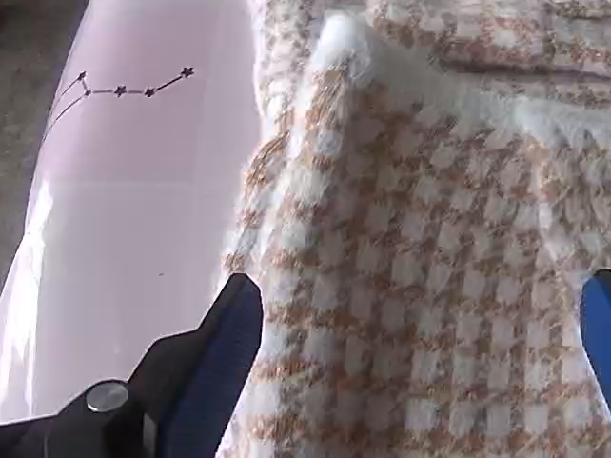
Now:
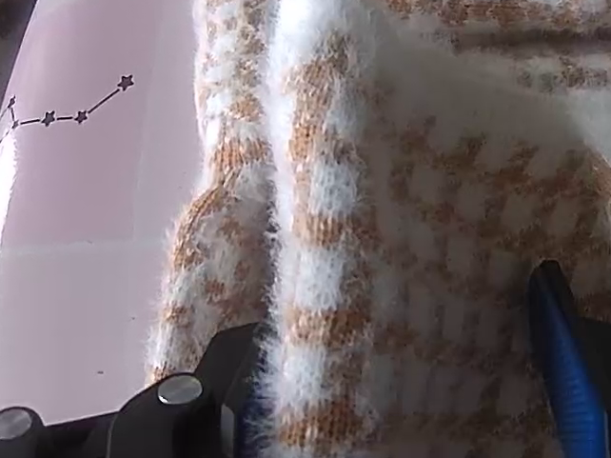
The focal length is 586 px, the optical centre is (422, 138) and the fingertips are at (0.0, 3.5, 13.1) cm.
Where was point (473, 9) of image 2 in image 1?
[455, 45]
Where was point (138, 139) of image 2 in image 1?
[199, 112]
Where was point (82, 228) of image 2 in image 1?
[151, 170]
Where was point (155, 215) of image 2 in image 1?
[218, 162]
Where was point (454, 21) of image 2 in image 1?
[442, 51]
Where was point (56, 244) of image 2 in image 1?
[127, 180]
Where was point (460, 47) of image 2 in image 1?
[444, 67]
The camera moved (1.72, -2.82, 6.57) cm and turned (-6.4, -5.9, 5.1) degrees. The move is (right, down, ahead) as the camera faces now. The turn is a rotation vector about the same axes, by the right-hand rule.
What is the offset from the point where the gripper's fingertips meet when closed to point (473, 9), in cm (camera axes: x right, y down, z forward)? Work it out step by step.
Same point in image 1: (455, 45)
Lens distortion: small
Corrected for the turn = (455, 45) rotated by (6.4, 5.9, -5.1) degrees = (506, -30)
Parallax in y = -30 - 9 = -39 px
Pixels from centre = -30 - 138 = -168 px
Depth = (focal length * move down - pixels from centre * move ahead) / parallax = (586 * (-2.82) - (-168) * 6.57) / (-39) = (-1652.52 - (-1103.76)) / (-39) = -548.76 / (-39) = 14.1 cm
Right of the camera = (x - centre x) * depth / focal length = (473 - 422) * 14.1 / 586 = 1.2 cm
Down from the camera = (y - centre y) * depth / focal length = (9 - 138) * 14.1 / 586 = -3.1 cm
From the fingertips = (right, down, depth) - fingertips = (1.2, -3.1, 14.1) - (0.0, 3.5, 13.1) = (1.2, -6.6, 1.0) cm
Between the fingers? no
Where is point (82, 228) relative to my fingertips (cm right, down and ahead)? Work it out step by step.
Same point in image 1: (151, 170)
Lens distortion: too large to triangulate
Depth ≈ 14.6 cm
Right of the camera ≈ -9.7 cm
Down from the camera ≈ 2.6 cm
From the fingertips = (right, down, depth) - fingertips = (-9.7, 2.6, 14.6) - (0.0, 3.5, 13.1) = (-9.7, -0.9, 1.5) cm
Between the fingers? no
